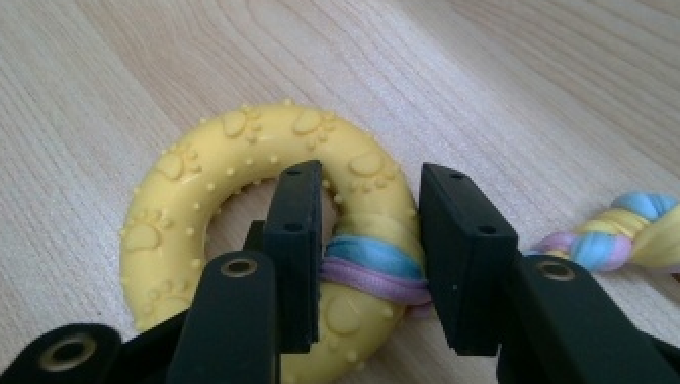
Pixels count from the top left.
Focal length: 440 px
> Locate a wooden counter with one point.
x=59, y=63
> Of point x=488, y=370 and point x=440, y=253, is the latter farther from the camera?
No.
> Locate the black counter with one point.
There isn't a black counter in this view.
